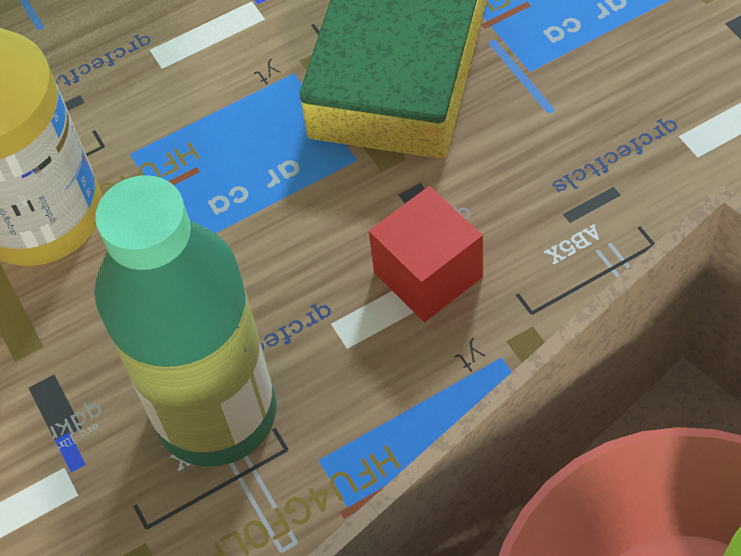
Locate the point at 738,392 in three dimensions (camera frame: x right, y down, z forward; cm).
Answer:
(15.3, 4.7, 57.2)

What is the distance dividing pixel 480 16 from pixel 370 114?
9.2 centimetres

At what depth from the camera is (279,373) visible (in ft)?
1.98

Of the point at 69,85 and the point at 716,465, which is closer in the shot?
the point at 716,465

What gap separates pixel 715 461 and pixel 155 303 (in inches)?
7.90

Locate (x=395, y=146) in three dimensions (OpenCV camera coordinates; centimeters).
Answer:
(1.2, -6.2, 65.4)

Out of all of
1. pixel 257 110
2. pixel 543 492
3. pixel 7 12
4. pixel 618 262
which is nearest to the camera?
pixel 543 492

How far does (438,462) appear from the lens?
44.7cm

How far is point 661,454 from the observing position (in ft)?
1.54

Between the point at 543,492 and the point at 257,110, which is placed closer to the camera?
the point at 543,492

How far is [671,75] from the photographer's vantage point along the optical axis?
0.67m

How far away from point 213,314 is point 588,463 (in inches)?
5.56

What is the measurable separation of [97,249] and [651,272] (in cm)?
27.7

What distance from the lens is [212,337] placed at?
49.8 centimetres

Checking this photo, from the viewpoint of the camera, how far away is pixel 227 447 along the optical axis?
0.57 m

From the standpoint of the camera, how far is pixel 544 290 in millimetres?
615

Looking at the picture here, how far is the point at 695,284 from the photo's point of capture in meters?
0.53
